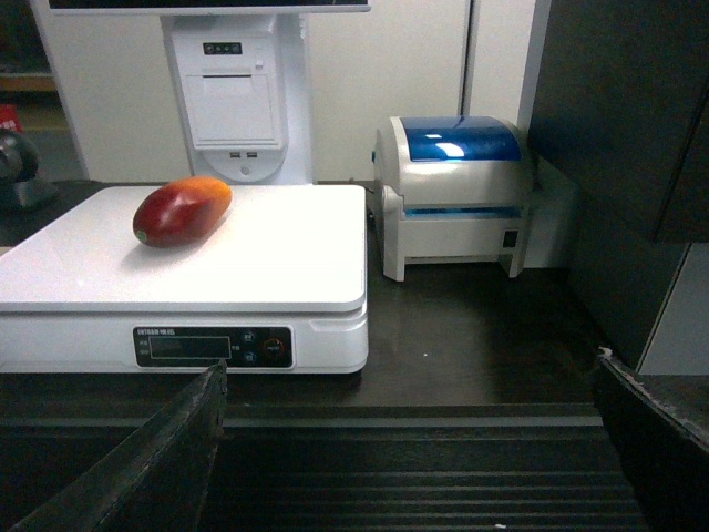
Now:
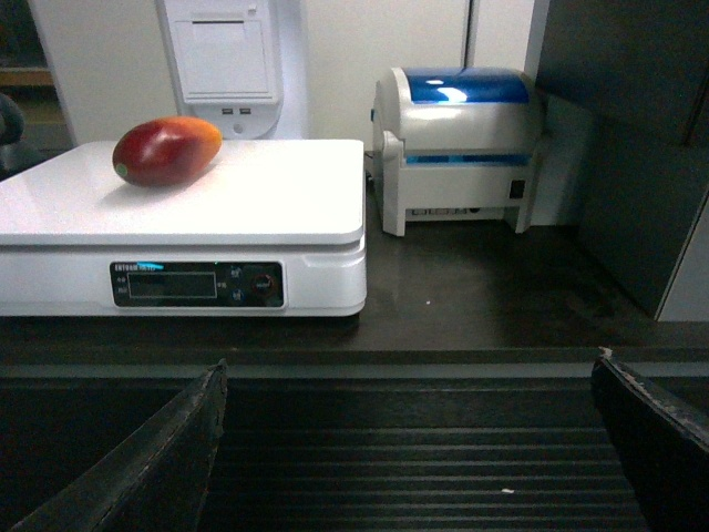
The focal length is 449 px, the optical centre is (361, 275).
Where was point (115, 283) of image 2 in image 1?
[138, 345]
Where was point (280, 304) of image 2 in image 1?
[289, 364]
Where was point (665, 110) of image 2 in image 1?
[637, 205]
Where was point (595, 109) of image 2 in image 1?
[579, 183]
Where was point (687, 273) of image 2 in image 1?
[664, 333]
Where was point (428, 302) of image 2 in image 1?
[425, 353]
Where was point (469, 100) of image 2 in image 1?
[465, 157]
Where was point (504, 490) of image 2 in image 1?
[497, 525]
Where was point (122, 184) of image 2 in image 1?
[140, 244]
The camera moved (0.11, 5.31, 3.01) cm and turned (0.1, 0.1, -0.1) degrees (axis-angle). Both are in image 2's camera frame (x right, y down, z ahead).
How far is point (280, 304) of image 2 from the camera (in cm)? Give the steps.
In image 1: (289, 364)
Lens distortion: small
Without the rotation = (289, 364) rotated by (-0.1, -0.1, 0.1) degrees = (288, 365)
Shift in y = 365 − 304 = 61 px
Pixels from centre = 365 − 275 = 90 px
Depth = (focal length × move down − pixels from centre × move ahead) / shift = (449 × 5.31 − 90 × 3.01) / 61 = (2384.19 − 270.9) / 61 = 2113.29 / 61 = 34.6 cm
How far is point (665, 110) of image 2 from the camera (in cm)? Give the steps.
In image 1: (637, 205)
Lens distortion: small
Without the rotation = (637, 205) rotated by (-0.1, -0.1, 0.1) degrees = (636, 206)
Shift in y = 206 − 110 = 96 px
Pixels from centre = 206 − 275 = -69 px
Depth = (focal length × move down − pixels from centre × move ahead) / shift = (449 × 5.31 − (-69) × 3.01) / 96 = (2384.19 − (-207.69)) / 96 = 2591.88 / 96 = 27.0 cm
